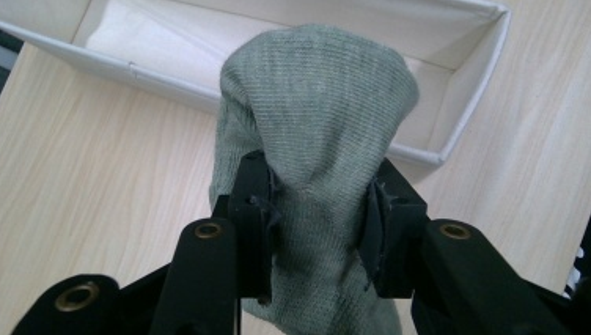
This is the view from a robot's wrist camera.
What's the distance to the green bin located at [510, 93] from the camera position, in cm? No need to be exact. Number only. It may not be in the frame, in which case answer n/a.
n/a

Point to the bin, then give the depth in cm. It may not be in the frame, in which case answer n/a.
[186, 88], 23cm

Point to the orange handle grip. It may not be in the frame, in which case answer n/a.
n/a

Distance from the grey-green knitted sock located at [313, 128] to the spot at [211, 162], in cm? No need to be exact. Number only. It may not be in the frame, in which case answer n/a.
25

